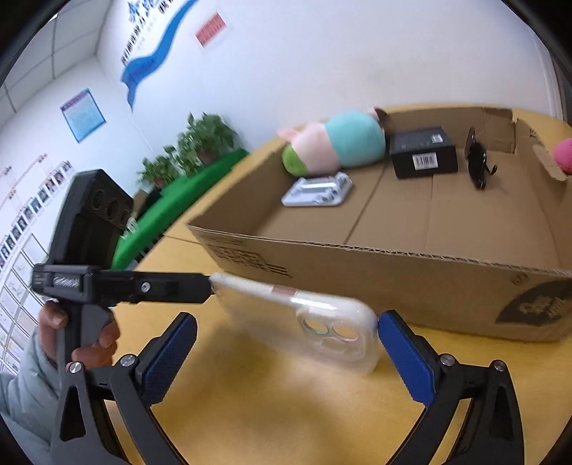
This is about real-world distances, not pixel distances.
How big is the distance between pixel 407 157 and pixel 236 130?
3.934ft

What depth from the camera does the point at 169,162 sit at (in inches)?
72.55

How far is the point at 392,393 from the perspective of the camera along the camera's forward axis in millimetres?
119

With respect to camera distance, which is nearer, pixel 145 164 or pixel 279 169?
pixel 279 169

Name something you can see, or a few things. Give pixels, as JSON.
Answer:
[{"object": "case", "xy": [307, 322]}]

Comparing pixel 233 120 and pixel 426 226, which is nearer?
pixel 426 226

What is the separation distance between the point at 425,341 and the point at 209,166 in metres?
1.394

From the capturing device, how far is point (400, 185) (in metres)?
0.275

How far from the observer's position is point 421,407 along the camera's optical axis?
0.100 meters

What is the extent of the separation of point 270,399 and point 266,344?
0.058 metres

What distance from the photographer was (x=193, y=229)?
10.01 inches

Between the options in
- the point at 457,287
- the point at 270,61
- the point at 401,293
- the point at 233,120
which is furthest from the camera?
the point at 233,120

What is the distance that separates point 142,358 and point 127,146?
2.564 m

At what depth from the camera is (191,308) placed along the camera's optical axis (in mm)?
301

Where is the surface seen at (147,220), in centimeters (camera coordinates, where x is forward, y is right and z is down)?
(105.8, -78.7, -15.8)

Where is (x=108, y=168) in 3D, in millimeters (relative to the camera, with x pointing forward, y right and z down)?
(1601, -1842, -829)

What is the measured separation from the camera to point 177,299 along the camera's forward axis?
0.116m

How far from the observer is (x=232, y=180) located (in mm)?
689
